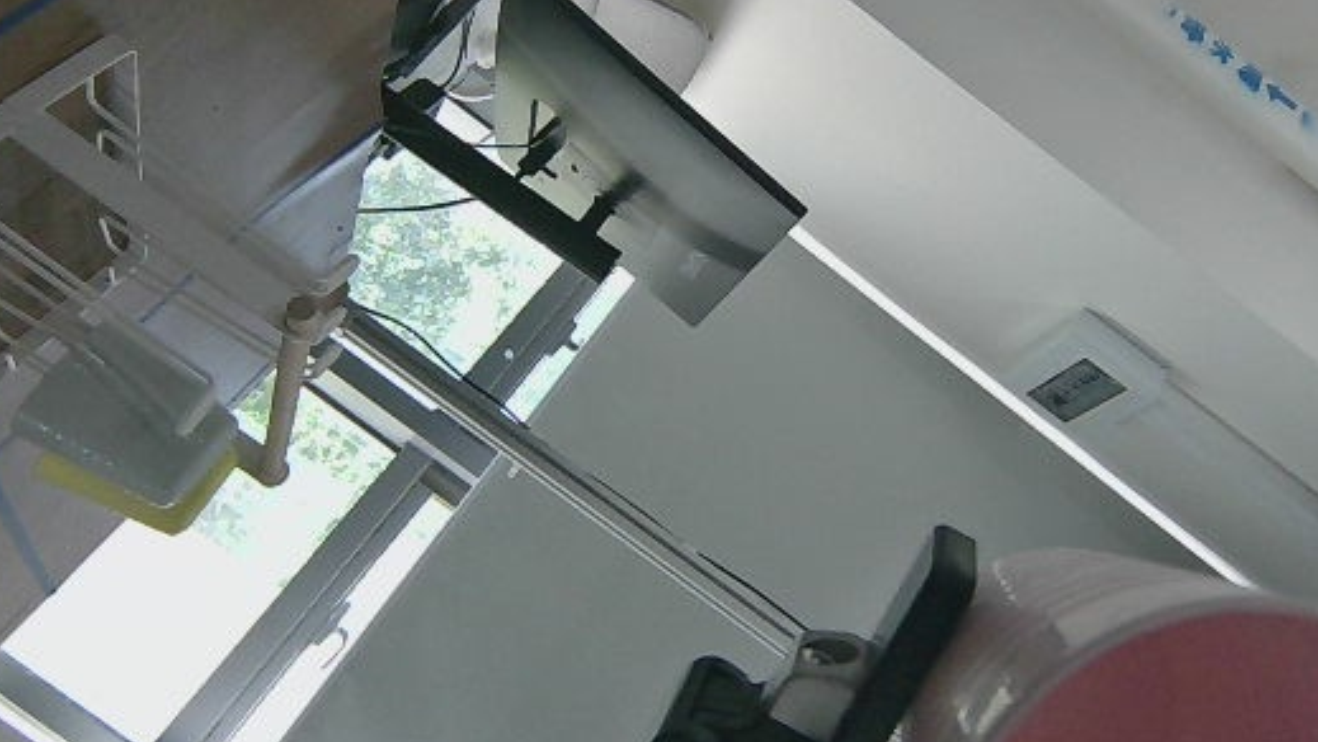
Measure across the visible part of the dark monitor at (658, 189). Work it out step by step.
True size ≈ 31.0 cm
Opposite edges: (498, 47), (747, 267)
Size in pixels = √((747 − 498)² + (267 − 47)²) = 332 px
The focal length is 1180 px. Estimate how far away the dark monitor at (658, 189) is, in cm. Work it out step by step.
Distance = focal length × true size ÷ size in pixels = 1180 × 31.0 ÷ 332 = 110.2 cm
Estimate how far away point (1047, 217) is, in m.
2.466
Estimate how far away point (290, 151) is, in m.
0.904
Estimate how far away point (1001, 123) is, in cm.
234.3
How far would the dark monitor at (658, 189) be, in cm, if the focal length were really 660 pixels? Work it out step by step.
Distance = focal length × true size ÷ size in pixels = 660 × 31.0 ÷ 332 = 61.6 cm
